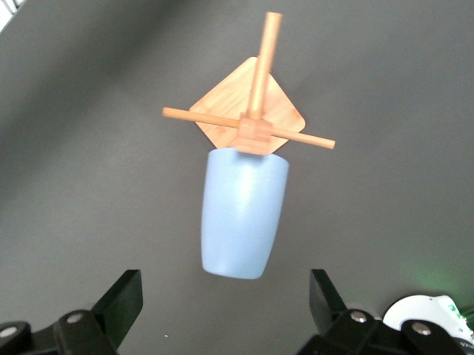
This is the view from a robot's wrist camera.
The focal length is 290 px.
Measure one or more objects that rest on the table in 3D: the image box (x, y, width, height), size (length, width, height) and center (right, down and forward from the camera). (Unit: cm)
- wooden mug rack: [162, 13, 174, 142], [16.4, 16.3, 35.3], [1.9, -7.9, 38.1] cm

